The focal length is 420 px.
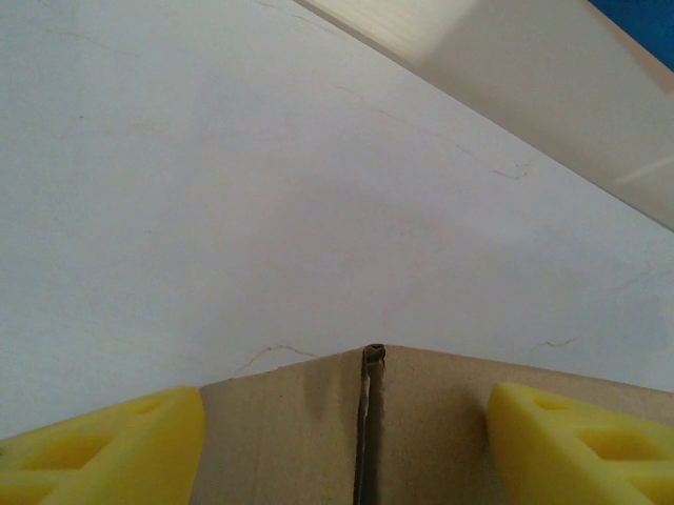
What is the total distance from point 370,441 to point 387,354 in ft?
0.06

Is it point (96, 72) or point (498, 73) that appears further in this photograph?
point (498, 73)

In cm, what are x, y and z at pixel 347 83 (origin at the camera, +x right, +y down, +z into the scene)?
(0.8, -14.2, 34.9)

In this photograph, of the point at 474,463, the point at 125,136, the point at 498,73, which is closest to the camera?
the point at 474,463

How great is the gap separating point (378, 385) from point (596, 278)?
17.39 inches

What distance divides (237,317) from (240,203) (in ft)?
0.24

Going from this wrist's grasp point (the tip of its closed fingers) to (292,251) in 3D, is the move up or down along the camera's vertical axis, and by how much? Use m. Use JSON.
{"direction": "up", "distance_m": 0.035}

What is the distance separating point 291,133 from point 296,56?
0.253ft

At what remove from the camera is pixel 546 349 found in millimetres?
357

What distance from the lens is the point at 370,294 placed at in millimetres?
286

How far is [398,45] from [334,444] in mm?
393

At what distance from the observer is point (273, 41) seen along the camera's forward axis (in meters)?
0.32

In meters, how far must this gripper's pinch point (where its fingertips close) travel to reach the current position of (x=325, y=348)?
0.17

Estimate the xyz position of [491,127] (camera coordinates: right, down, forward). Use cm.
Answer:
(16.2, -13.1, 43.6)

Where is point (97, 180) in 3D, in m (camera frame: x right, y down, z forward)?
(-0.131, -0.039, 0.224)

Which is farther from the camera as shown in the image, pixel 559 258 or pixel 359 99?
pixel 559 258

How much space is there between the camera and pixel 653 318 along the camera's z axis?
465 mm

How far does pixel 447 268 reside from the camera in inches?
13.05

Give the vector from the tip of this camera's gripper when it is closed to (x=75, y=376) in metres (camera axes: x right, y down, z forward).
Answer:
(-0.123, 0.023, 0.096)

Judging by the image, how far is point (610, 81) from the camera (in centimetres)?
40.4

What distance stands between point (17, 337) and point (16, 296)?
0.02m

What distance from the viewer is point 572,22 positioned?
0.36 meters

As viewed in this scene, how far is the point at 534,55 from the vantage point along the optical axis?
38.7 centimetres

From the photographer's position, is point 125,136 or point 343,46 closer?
point 125,136

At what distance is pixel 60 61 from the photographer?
0.24 metres

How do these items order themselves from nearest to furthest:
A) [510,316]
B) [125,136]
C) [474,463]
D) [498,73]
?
[474,463]
[125,136]
[510,316]
[498,73]

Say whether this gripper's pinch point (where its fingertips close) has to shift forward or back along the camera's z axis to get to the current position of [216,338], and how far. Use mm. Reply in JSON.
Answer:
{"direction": "forward", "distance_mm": 133}
